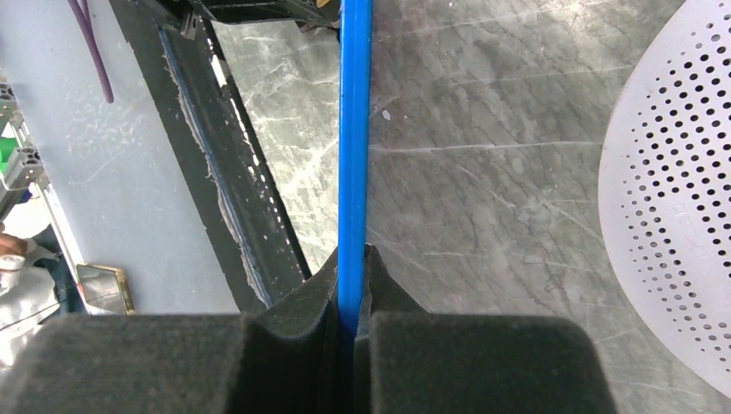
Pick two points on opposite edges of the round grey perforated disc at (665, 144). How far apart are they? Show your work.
Physical span: about 12.5 cm
Endpoints: (665, 27), (665, 344)
Apparent span = 344 - 27 = 317 px
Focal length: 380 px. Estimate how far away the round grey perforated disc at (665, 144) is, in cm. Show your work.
Distance from the camera = focal length * physical span / apparent span = 380 * 12.5 / 317 = 15.0 cm
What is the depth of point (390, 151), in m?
0.278
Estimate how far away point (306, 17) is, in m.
0.247
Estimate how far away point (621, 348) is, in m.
0.224
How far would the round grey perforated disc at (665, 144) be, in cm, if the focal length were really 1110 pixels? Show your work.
Distance from the camera = focal length * physical span / apparent span = 1110 * 12.5 / 317 = 43.8 cm
